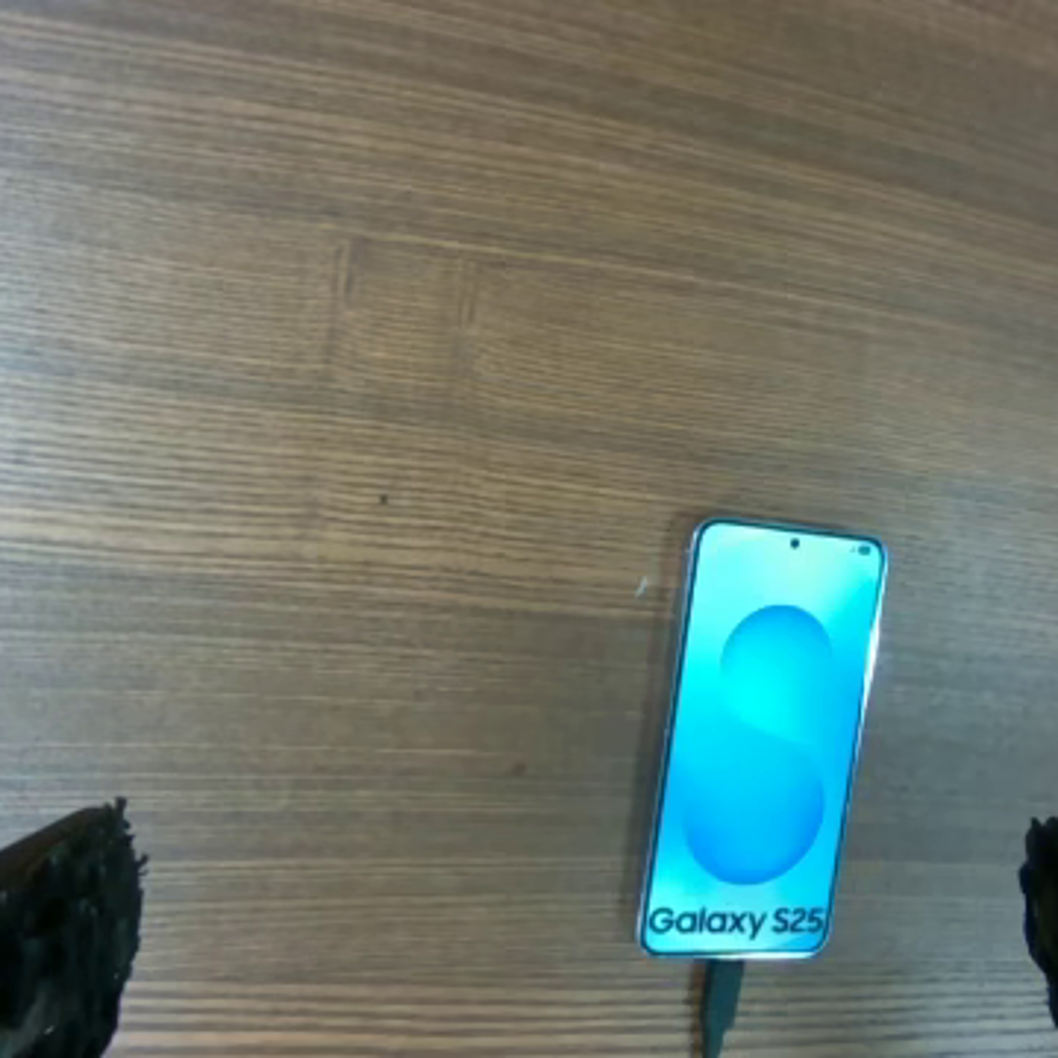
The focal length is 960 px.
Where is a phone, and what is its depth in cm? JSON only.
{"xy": [786, 583], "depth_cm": 31.2}
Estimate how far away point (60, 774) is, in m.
0.263
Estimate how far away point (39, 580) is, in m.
0.258
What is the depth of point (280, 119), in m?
0.266
